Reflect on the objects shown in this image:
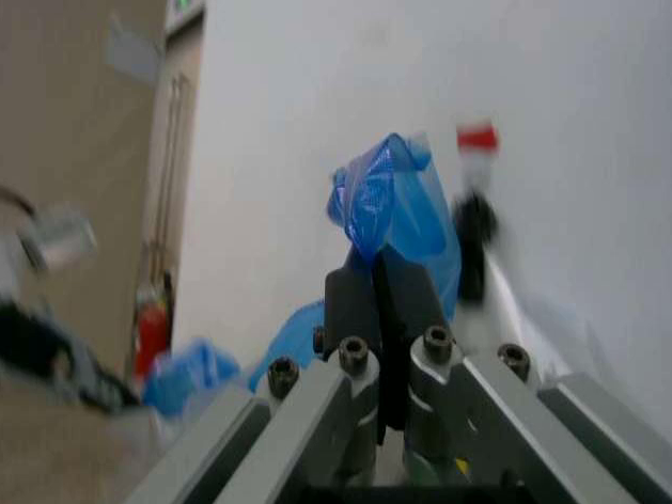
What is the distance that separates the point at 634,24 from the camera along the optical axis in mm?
408

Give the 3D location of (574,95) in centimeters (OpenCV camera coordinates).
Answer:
(29.9, -14.8, 43.7)

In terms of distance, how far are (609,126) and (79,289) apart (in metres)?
2.18

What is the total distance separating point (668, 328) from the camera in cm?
36.1

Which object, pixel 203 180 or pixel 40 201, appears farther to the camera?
pixel 40 201

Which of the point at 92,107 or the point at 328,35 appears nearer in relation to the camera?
the point at 328,35

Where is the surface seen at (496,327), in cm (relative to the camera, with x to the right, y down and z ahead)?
(20.0, 7.1, 43.6)

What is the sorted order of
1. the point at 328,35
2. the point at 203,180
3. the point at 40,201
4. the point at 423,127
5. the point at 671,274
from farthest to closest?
1. the point at 40,201
2. the point at 203,180
3. the point at 328,35
4. the point at 423,127
5. the point at 671,274

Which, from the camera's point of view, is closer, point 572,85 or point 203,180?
point 572,85

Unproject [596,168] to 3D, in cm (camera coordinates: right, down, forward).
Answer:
(31.0, -7.5, 41.4)

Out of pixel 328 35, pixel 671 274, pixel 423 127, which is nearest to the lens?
pixel 671 274

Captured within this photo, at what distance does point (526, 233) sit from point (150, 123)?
222.0 cm

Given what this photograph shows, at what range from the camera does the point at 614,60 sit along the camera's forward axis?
415 millimetres

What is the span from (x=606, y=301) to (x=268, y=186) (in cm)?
60.8

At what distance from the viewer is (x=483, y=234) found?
45.7cm

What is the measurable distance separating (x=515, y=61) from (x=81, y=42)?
7.083 feet

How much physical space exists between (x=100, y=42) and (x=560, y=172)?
227.2 cm

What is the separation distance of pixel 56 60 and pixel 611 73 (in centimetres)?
224.2

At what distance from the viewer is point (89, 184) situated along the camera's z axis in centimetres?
183.4

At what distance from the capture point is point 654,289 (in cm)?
37.1

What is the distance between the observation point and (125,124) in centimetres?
198.0

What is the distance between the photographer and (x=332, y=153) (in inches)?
26.26

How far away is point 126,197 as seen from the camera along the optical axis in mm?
1985
